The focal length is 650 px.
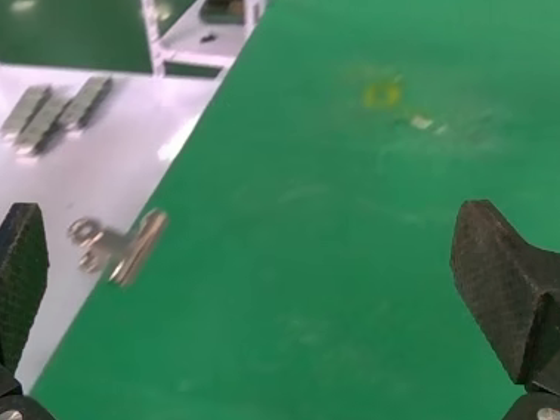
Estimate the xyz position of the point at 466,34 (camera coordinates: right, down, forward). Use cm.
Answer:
(18.6, -17.8, 66.8)

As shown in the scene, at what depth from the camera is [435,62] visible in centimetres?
62.9

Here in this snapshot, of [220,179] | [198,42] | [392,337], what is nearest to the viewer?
[392,337]

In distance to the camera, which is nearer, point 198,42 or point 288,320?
point 288,320

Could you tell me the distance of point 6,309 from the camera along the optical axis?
0.402 feet

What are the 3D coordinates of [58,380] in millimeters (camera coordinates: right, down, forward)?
(-132, 102, 375)

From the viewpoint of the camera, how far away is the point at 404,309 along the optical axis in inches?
16.38

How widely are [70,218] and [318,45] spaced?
309mm

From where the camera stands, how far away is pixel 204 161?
526 millimetres

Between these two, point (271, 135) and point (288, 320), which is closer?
point (288, 320)

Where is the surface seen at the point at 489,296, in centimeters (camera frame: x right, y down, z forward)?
(4.5, 1.8, 14.5)

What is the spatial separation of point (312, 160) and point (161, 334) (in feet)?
0.652

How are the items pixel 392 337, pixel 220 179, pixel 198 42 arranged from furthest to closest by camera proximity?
pixel 198 42, pixel 220 179, pixel 392 337

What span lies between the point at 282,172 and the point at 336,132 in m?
0.068

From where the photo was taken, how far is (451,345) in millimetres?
397

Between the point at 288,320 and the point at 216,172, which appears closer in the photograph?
the point at 288,320

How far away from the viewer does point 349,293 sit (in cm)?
42.5

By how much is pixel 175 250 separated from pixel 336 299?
0.387 ft

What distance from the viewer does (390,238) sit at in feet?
1.511

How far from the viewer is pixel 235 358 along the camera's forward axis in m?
0.389

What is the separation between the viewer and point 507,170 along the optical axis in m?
0.511

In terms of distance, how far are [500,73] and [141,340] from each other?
1.364 feet

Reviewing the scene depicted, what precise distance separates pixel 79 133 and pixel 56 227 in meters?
0.169
